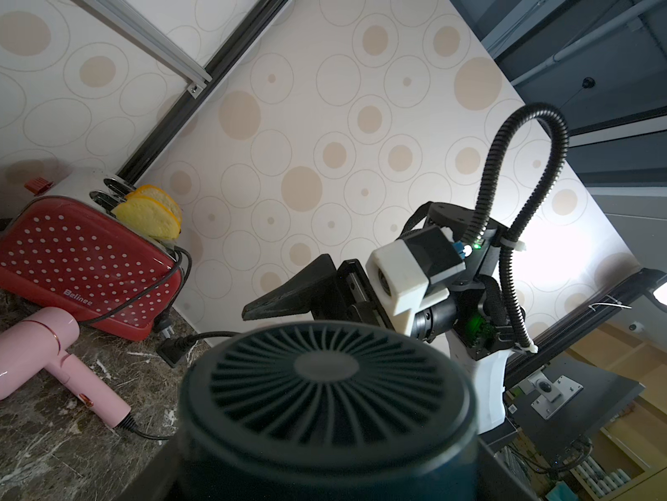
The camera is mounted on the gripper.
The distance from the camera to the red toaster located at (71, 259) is 430 millimetres.
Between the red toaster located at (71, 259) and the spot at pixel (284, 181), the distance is 443 millimetres.
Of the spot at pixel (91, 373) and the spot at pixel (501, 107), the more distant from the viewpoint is the spot at pixel (501, 107).
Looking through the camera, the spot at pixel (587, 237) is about 719 millimetres away.
